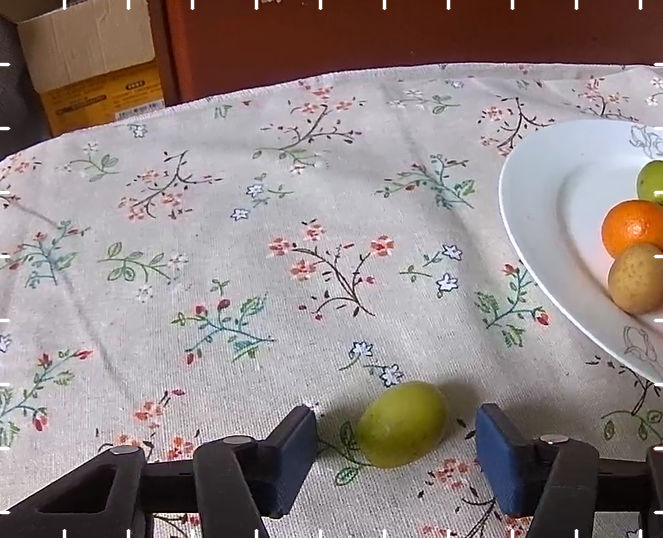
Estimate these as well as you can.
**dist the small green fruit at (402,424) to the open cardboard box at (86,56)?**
around 0.402 meters

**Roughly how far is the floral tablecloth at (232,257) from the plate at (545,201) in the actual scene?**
around 0.146 meters

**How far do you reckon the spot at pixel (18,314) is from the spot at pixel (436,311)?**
around 0.185 meters

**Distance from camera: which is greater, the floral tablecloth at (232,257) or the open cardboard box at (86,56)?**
the open cardboard box

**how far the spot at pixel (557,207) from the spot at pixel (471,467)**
around 0.136 meters

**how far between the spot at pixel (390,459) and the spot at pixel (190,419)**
around 0.072 meters

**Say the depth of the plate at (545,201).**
around 0.229 meters

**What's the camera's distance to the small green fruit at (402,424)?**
around 0.149 meters

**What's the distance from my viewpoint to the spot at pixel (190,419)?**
around 0.172 meters

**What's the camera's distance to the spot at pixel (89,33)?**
around 0.372 meters

